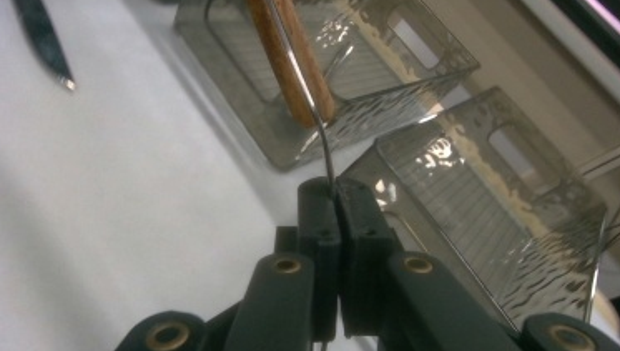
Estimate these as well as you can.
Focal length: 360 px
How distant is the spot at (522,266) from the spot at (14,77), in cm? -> That's roughly 41.1cm.
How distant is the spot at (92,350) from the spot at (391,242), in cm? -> That's roughly 13.8cm.
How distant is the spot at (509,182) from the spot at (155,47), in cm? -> That's roughly 37.0cm.
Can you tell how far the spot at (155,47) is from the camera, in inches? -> Looks like 10.1in.
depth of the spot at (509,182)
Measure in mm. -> 398mm from the camera.
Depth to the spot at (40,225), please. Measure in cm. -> Estimated at 15.7cm.
